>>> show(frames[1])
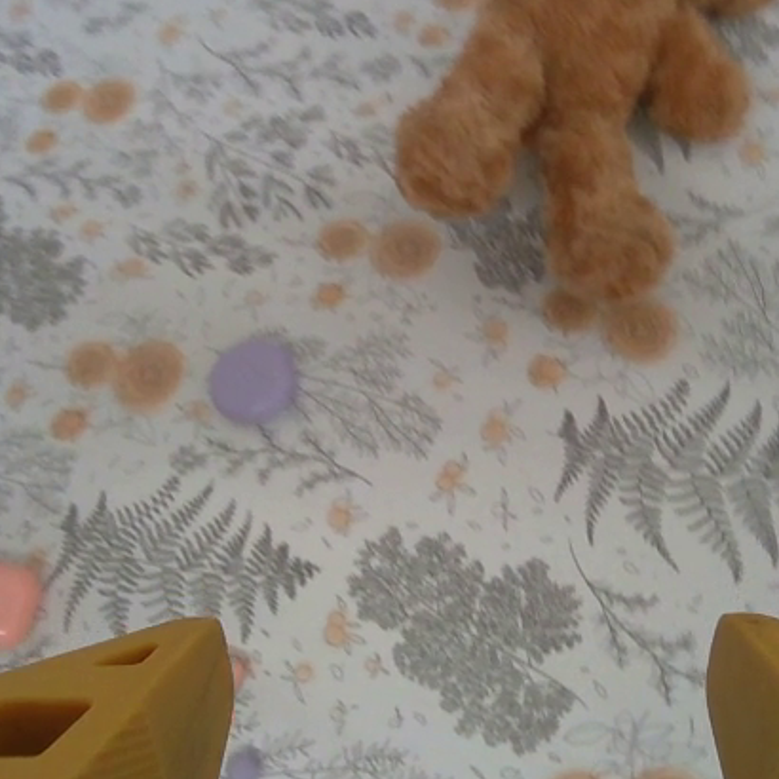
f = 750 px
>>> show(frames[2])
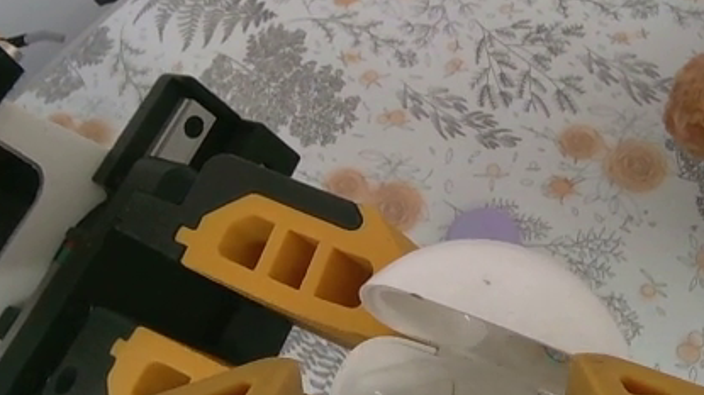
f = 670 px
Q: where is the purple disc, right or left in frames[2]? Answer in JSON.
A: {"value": "right"}
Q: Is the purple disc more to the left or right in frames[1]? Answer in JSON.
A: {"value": "left"}
